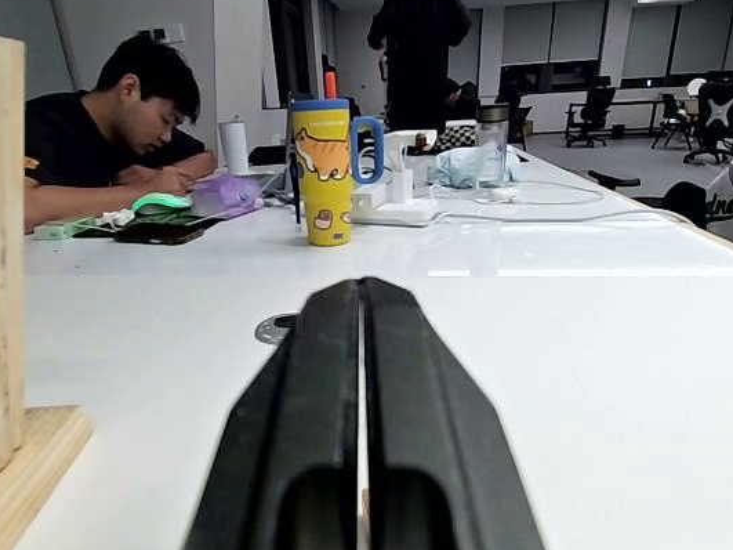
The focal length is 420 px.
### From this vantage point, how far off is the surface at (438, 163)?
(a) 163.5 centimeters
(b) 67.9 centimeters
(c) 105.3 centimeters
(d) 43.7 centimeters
(c)

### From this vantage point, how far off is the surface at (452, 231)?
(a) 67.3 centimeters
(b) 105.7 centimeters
(a)

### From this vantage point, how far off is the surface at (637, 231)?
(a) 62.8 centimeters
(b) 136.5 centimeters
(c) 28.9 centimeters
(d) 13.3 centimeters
(a)

